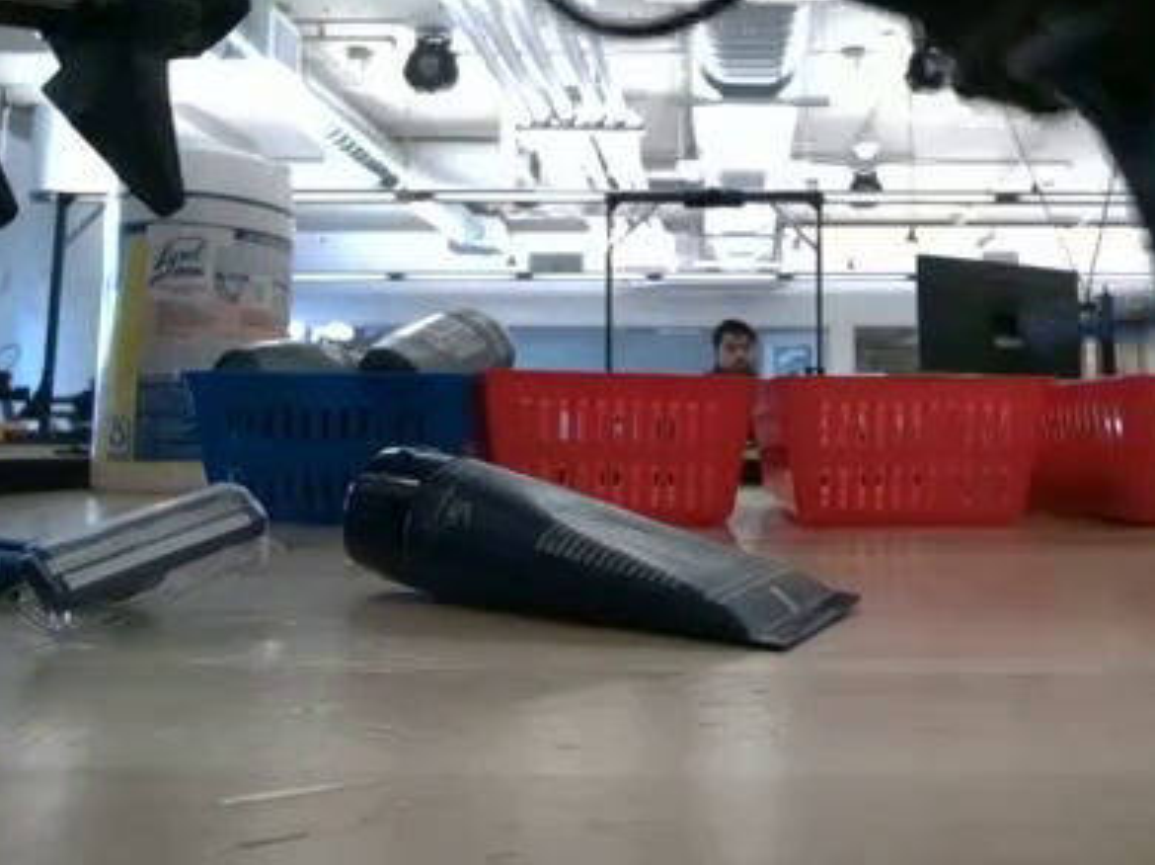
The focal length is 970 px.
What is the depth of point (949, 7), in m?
0.270
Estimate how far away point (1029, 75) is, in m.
0.233
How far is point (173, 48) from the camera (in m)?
0.391
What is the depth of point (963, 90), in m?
0.288
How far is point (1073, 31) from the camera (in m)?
0.212
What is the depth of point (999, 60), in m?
0.281
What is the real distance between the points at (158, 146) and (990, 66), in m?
0.273
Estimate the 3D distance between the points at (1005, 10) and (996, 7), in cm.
0.4
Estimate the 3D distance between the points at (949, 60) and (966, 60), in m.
0.006
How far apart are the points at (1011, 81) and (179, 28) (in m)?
0.297
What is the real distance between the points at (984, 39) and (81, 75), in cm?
30.6
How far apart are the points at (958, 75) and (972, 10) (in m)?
0.020
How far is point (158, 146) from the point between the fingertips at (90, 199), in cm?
3.3
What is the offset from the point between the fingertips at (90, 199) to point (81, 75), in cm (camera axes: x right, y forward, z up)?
-2.7, 3.7, 4.9
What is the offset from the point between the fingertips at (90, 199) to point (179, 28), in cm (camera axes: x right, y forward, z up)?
-0.3, 5.4, 7.1
